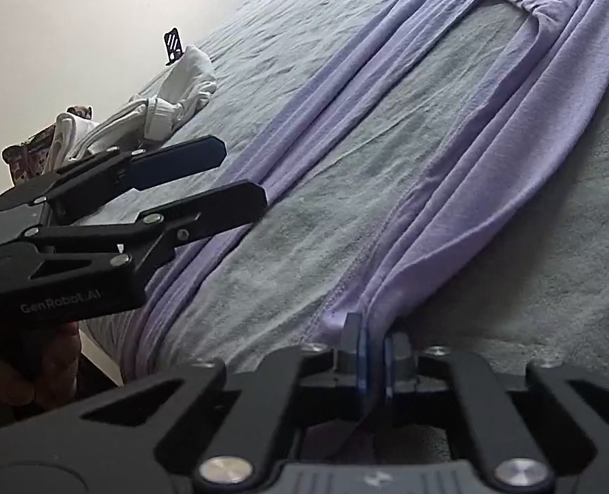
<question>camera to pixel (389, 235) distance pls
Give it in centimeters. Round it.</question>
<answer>20 centimeters</answer>
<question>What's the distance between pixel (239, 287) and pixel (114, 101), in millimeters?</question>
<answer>1935 millimeters</answer>
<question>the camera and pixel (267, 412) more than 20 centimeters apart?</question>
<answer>no</answer>
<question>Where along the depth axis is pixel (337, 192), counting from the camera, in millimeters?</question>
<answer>264 millimeters</answer>
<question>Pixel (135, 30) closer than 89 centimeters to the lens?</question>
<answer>no</answer>
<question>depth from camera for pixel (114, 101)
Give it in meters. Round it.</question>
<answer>1.93 meters</answer>
